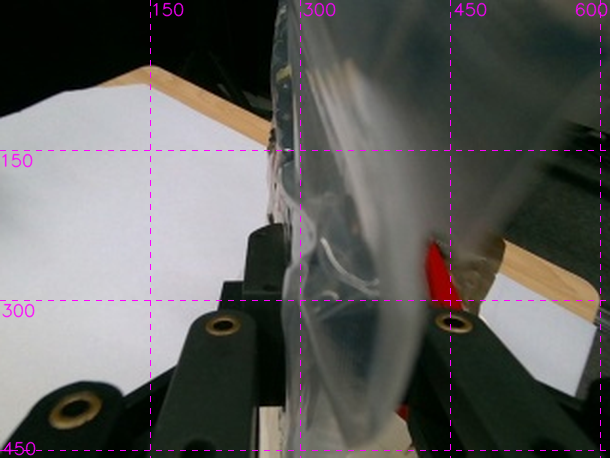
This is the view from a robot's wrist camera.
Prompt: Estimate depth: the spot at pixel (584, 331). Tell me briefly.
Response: Roughly 42.7 cm.

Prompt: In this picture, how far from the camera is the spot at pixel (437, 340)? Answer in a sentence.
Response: That's 7.2 cm.

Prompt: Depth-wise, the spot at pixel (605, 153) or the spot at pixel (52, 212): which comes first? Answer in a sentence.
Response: The spot at pixel (52, 212) is closer.

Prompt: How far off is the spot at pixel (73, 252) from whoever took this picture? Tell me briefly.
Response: Approximately 43.0 cm.

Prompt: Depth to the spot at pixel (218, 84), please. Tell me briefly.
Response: Estimated at 174.5 cm.

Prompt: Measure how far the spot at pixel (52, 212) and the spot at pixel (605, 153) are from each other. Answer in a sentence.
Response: I'd say 217.9 cm.

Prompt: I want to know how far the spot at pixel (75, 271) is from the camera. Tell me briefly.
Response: Close to 41.4 cm.

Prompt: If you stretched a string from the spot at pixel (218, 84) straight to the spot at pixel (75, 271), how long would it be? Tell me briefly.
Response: Somewhere around 149.0 cm.

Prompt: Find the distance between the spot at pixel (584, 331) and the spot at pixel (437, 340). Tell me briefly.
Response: Around 44.5 cm.

